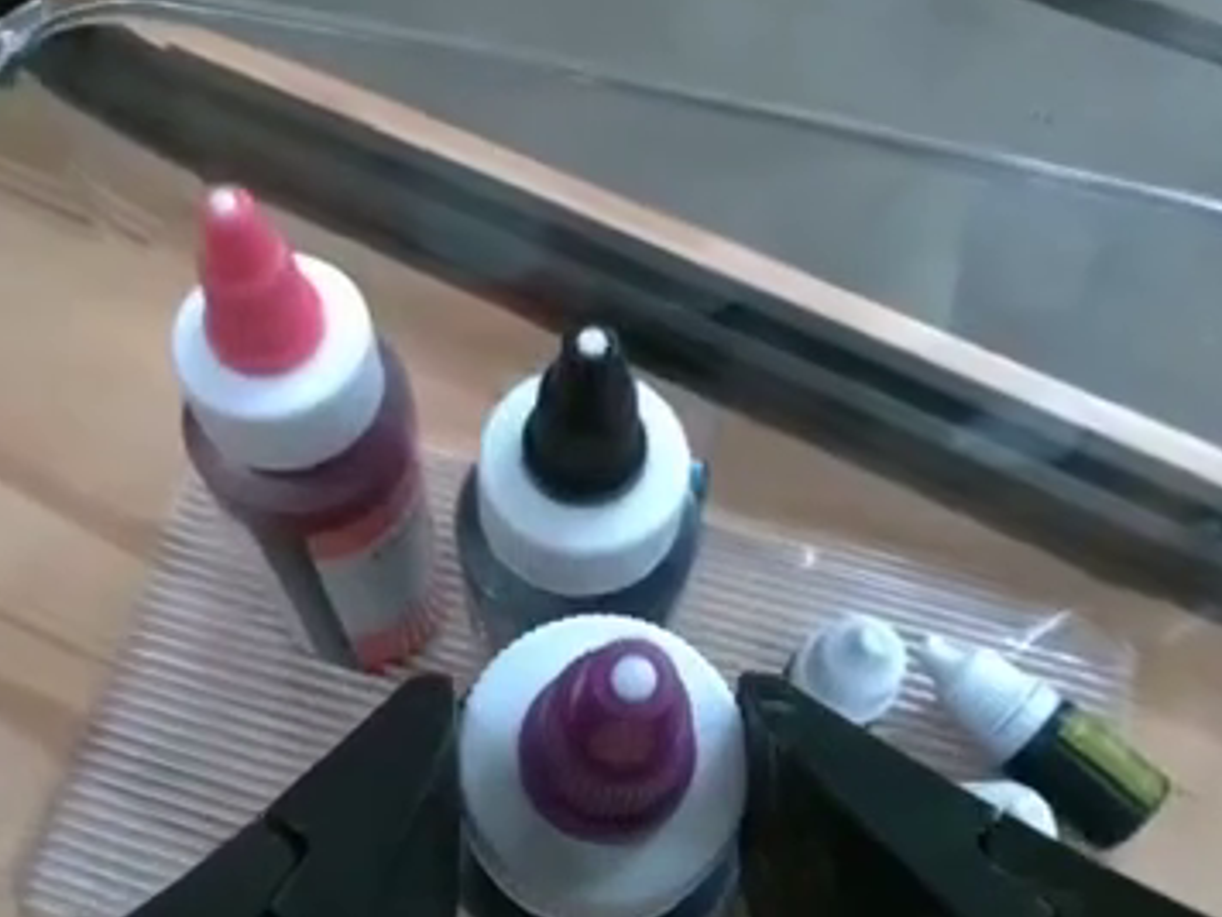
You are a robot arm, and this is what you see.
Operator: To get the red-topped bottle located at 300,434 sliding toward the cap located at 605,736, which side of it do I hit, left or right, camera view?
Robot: left
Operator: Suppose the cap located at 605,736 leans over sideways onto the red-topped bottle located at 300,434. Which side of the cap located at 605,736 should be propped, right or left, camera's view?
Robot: left
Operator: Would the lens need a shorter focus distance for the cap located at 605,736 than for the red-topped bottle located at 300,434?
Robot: yes
